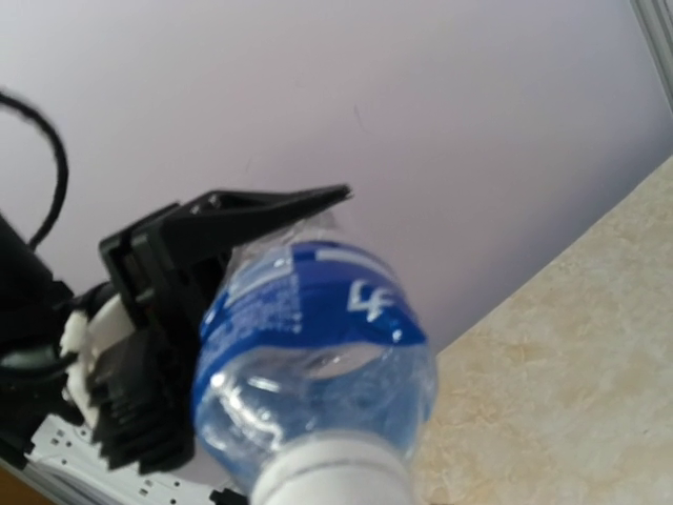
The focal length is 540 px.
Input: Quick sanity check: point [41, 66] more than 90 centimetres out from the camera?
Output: no
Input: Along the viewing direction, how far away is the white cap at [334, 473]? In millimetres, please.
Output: around 96 millimetres
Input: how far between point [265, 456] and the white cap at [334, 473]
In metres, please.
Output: around 0.022 metres
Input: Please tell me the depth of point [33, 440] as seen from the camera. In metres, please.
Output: around 0.464 metres
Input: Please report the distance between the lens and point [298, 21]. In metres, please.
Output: around 0.540 metres
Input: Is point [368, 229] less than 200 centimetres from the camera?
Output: yes
